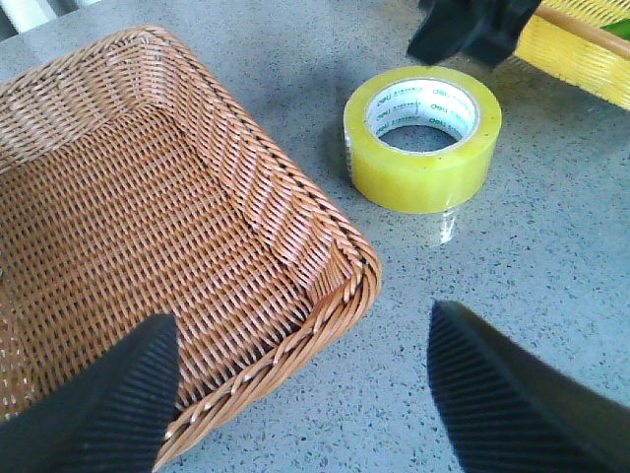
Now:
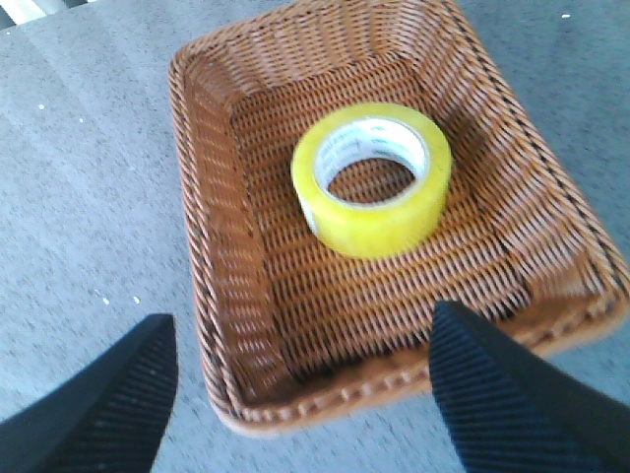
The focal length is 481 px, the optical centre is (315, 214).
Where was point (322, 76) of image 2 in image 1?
[78, 141]
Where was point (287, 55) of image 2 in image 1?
[32, 126]
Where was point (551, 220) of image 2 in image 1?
[306, 222]
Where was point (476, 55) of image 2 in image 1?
[211, 87]
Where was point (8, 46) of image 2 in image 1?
out of view
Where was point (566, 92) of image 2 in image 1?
[318, 109]
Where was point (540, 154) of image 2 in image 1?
[279, 162]
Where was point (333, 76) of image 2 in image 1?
[90, 138]
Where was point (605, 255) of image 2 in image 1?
[349, 240]
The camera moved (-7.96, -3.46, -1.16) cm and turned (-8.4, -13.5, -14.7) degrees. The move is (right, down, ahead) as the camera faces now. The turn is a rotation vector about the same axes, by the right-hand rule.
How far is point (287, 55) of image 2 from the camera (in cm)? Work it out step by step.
In image 1: (32, 126)
Lens distortion: small
Corrected for the turn = (32, 126) rotated by (8.4, 13.5, 14.7) degrees = (196, 11)
Disparity in x = 196 - 287 = -91 px
Pixels from centre = 196 - 315 = -119 px
Depth = (focal length * move right - pixels from centre * move ahead) / disparity = (481 * (-7.96) - (-119) * (-1.16)) / (-91) = (-3828.76 - 138.04) / (-91) = -3966.8 / (-91) = 43.6 cm
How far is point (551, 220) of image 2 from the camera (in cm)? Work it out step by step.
In image 1: (306, 222)
Lens distortion: small
Corrected for the turn = (306, 222) rotated by (8.4, 13.5, 14.7) degrees = (428, 163)
Disparity in x = 428 - 551 = -123 px
Pixels from centre = 428 - 315 = 113 px
Depth = (focal length * move right - pixels from centre * move ahead) / disparity = (481 * (-7.96) - 113 * (-1.16)) / (-123) = (-3828.76 - (-131.08)) / (-123) = -3697.68 / (-123) = 30.1 cm
